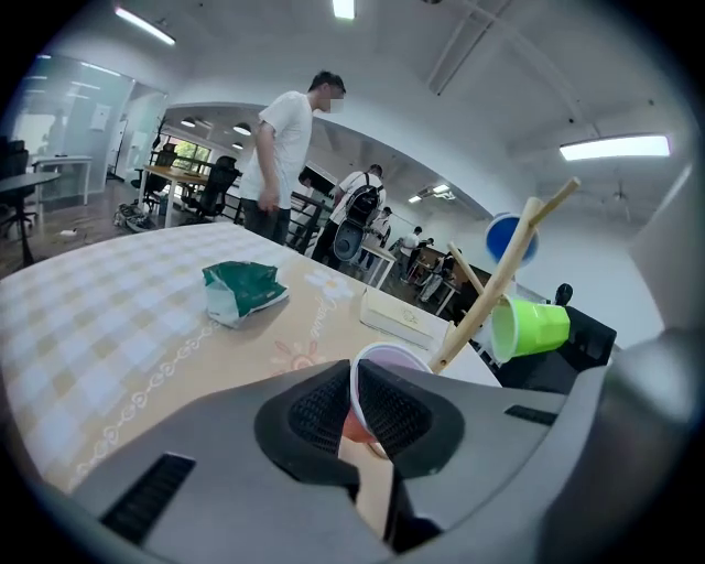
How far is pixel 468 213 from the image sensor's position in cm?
417.8

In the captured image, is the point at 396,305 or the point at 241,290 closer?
the point at 241,290

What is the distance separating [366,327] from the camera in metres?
0.413

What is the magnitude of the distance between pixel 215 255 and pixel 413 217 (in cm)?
535.0

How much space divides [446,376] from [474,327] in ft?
0.933

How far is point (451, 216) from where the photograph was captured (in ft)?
14.852

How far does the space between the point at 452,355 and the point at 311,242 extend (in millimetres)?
2794

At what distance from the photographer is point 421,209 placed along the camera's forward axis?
15.479 feet

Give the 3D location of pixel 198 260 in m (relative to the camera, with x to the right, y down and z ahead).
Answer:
(-0.372, -0.049, 0.321)

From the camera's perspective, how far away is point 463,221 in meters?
4.311

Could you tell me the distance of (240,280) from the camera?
0.238 metres

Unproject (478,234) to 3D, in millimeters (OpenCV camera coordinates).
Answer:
(3431, -1258, 3796)

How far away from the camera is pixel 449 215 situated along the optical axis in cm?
455.0

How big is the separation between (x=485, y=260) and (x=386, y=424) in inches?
179.49

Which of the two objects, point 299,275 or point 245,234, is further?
point 245,234

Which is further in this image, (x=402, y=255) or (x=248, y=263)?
(x=402, y=255)

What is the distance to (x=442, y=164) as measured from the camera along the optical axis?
2066 millimetres

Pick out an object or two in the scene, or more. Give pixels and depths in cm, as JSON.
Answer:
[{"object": "mug tree", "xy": [499, 283], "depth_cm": 14.4}]
